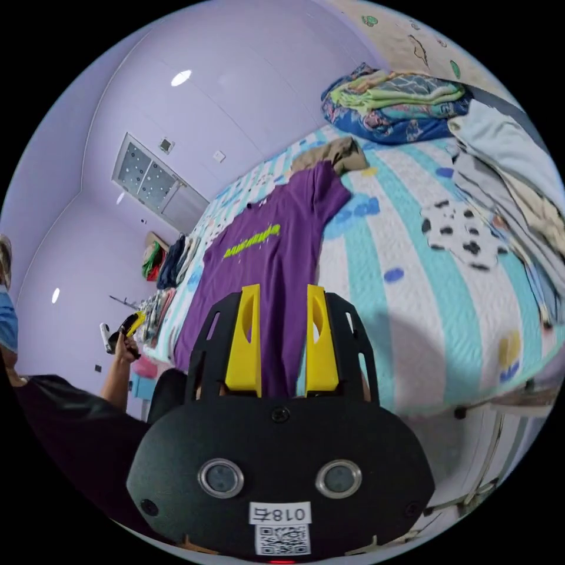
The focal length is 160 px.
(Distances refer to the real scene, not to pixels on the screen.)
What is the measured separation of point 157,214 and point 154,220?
162 millimetres

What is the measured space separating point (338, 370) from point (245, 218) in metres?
0.796

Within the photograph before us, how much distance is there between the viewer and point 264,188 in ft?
2.843

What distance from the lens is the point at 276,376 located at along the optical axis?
277mm

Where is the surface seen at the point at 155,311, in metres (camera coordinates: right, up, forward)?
(-0.759, -0.140, 0.790)

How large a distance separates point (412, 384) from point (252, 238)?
60.0 cm

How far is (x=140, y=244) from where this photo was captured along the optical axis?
93.63 inches

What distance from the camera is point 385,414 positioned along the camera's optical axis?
0.042 metres

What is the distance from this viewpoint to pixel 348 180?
0.447 meters

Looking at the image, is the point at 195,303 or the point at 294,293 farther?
the point at 195,303

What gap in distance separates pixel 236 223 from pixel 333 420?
2.812 feet

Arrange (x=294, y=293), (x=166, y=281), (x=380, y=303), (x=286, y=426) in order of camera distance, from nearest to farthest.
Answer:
(x=286, y=426) < (x=380, y=303) < (x=294, y=293) < (x=166, y=281)

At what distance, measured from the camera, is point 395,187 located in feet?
1.078

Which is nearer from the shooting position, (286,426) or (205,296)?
(286,426)

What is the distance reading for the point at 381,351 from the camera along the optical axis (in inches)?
7.92

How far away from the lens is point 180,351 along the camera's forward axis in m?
0.535

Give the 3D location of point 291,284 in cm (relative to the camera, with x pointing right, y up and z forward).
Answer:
(1.3, 0.7, 37.2)

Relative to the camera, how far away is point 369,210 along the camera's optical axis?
34.4 cm

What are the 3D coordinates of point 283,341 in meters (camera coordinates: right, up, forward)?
(-0.003, -0.105, 0.312)

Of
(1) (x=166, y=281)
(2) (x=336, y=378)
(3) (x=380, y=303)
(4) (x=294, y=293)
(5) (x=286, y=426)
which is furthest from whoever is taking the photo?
(1) (x=166, y=281)

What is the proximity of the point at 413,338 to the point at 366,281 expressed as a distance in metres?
0.125

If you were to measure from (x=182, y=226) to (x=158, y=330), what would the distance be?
6.792 feet

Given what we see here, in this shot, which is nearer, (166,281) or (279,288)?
(279,288)
